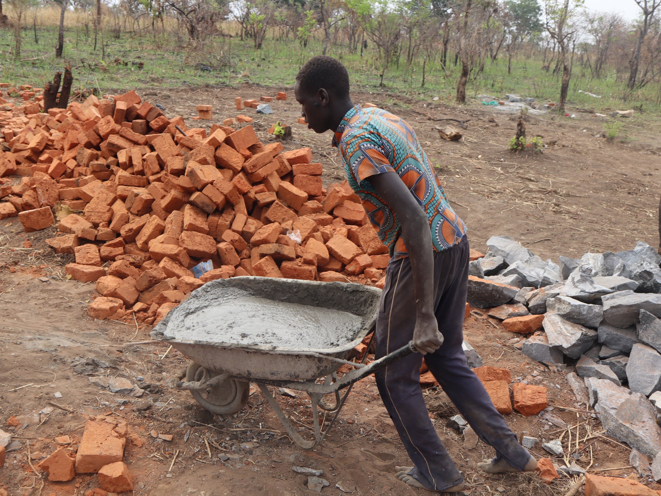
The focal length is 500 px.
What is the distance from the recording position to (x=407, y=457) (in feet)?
8.91

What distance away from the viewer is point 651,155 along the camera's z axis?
33.9 feet

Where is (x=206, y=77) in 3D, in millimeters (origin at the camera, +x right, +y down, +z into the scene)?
(-3013, -4144, 12052)

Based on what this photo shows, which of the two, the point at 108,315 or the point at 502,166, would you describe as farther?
the point at 502,166

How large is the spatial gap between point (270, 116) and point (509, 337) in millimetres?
5786

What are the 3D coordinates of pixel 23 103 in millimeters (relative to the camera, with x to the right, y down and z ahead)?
(-5944, -2799, 9516)

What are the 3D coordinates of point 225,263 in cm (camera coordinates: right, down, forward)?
(-94, 14, 443)

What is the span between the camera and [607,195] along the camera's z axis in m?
7.81

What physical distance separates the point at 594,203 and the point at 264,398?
6.31 metres

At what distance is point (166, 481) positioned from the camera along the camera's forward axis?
7.72ft

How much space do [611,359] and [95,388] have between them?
3.27 metres

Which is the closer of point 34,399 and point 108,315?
point 34,399

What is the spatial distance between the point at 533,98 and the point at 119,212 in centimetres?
1402

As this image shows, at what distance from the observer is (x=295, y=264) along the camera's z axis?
431 centimetres

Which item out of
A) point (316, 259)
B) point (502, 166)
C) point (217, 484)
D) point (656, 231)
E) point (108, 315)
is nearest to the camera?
point (217, 484)

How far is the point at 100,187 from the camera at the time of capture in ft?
16.6

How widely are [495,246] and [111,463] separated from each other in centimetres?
419

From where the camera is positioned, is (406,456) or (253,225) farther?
(253,225)

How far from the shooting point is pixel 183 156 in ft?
16.1

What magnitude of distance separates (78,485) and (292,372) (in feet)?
3.53

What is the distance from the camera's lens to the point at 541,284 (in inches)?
179

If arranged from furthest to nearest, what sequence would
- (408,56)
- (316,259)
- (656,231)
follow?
(408,56)
(656,231)
(316,259)

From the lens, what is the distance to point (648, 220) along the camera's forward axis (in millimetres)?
6960
